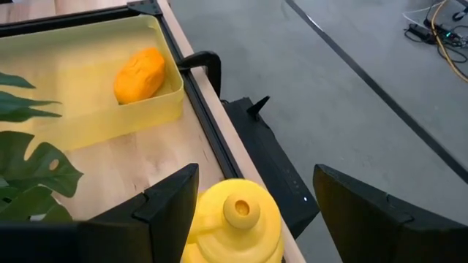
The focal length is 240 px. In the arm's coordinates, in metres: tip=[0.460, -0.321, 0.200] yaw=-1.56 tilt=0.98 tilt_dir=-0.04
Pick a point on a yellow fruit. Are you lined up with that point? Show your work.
Yellow fruit: at (139, 80)
Where the gripper would land, going straight down: (250, 191)
Offset right in the image: about -0.139 m
Offset up in the image: about 0.217 m
Image right, in the arm's axes = (cos(yaw), sin(yaw)) = (cos(-1.56), sin(-1.56)) = (0.011, -1.000)
Image up, in the arm's axes = (-sin(yaw), cos(yaw)) = (1.000, 0.011)
Move = offset right * image right + offset up * image up = -0.139 * (0.011, -1.000) + 0.217 * (1.000, 0.011) = (0.215, 0.141) m
New position = tip + move = (0.460, -0.321) + (0.215, 0.141) = (0.675, -0.180) m
Distance to move = sqrt(0.215^2 + 0.141^2) = 0.257 m
Lined up (within 0.02 m)? 0.257 >= 0.02, so no
